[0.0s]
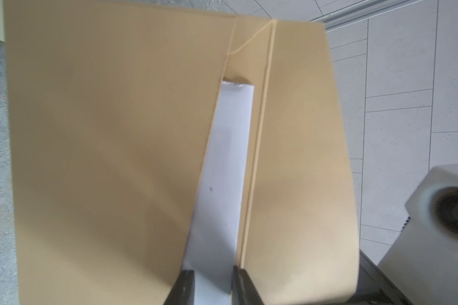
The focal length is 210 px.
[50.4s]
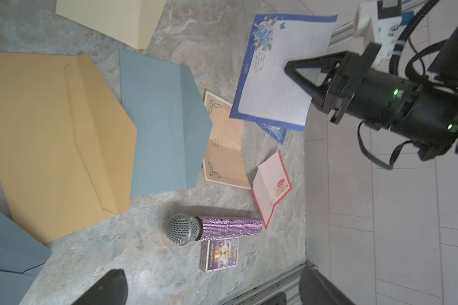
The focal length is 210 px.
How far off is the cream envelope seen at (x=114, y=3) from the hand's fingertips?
Close to 385 millimetres.
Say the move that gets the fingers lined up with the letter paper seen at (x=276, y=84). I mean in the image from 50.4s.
Go 94 millimetres to the right and 39 millimetres up.
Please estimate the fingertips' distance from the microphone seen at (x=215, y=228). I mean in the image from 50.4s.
My estimate: 299 millimetres.
